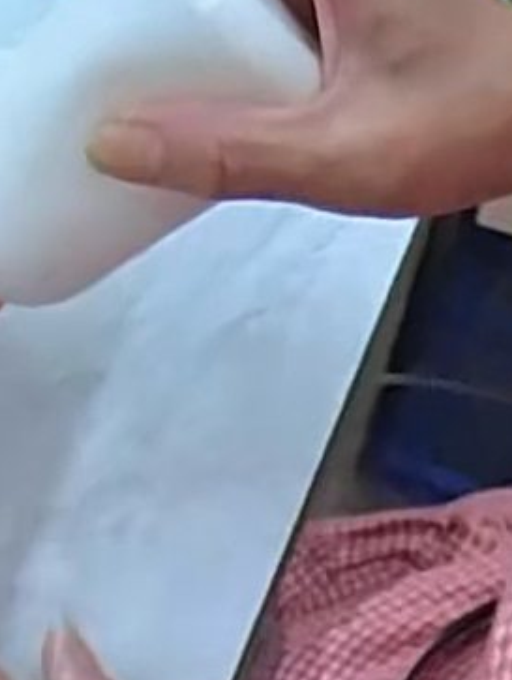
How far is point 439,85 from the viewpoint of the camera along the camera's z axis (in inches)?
11.03

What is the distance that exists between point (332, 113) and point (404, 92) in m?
0.02

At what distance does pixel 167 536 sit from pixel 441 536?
0.12 meters

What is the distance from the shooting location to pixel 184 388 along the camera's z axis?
40.5 cm

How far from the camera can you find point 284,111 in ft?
0.89

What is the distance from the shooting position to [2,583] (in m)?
0.37

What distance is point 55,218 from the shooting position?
29.0 cm

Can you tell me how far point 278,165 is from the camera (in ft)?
0.89

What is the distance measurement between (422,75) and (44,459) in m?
0.18

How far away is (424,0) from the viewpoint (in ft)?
0.91

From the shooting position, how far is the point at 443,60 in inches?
11.04

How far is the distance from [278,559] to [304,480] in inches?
1.02

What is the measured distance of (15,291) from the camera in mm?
303

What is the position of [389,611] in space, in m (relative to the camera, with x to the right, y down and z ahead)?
(0.039, 0.081, 0.394)

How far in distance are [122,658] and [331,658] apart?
0.07 meters

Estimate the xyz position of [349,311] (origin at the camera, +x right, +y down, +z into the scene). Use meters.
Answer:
(0.031, -0.010, 0.418)

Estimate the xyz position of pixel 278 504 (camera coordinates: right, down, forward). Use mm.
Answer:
(6, 49, 386)
